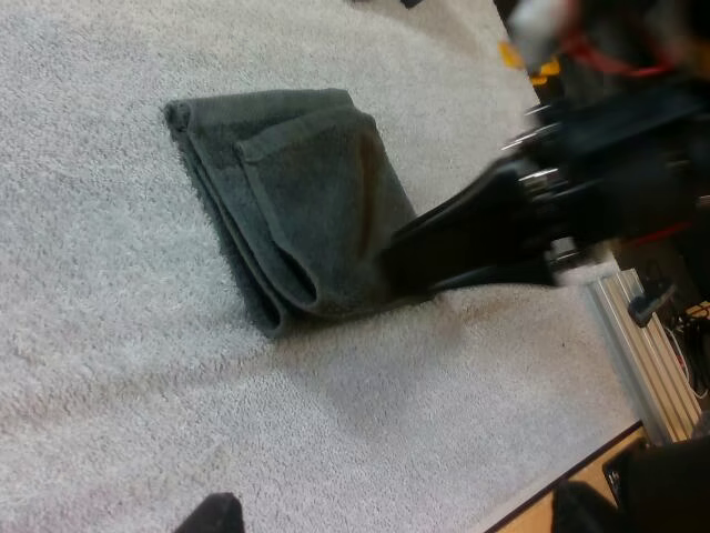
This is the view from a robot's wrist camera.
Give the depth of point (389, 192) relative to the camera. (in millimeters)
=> I'd say 416 millimeters.
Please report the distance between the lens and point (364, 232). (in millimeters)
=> 390 millimeters.
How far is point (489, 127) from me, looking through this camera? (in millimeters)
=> It's roughly 556 millimeters from the lens.
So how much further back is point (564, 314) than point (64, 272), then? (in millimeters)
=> 241 millimeters behind.
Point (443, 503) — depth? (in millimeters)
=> Roughly 378 millimeters.
